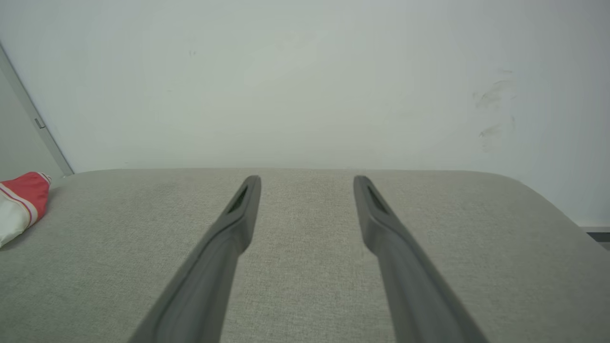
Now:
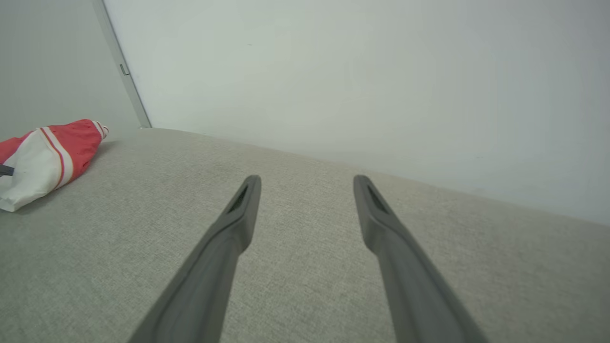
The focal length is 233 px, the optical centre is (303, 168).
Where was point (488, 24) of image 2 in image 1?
[324, 67]
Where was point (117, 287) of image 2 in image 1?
[119, 258]
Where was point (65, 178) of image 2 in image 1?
[33, 218]
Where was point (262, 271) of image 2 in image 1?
[208, 227]
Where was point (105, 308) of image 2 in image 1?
[115, 268]
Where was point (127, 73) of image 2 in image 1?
[43, 126]
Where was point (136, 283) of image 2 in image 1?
[130, 253]
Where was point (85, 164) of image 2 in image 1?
[44, 206]
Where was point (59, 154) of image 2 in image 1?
[20, 202]
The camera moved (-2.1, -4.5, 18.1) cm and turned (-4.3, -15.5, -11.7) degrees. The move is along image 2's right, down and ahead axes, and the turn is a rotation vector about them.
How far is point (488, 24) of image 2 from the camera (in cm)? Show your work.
Match in image 1: (324, 67)
Lens distortion: too large to triangulate
Depth ≈ 32.6 cm
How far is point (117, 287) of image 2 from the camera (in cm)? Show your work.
Match in image 1: (119, 258)
Lens distortion: too large to triangulate
Depth ≈ 18.2 cm
